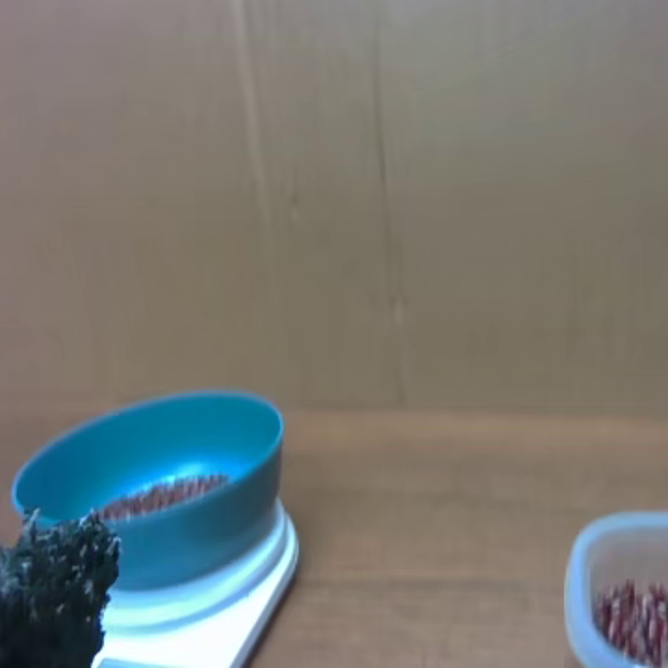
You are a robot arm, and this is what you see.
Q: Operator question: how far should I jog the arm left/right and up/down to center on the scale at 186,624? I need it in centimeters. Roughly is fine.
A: Slide 13 centimeters to the left and 23 centimeters down.
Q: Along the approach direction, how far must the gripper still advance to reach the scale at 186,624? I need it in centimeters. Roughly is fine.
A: Approximately 17 centimeters.
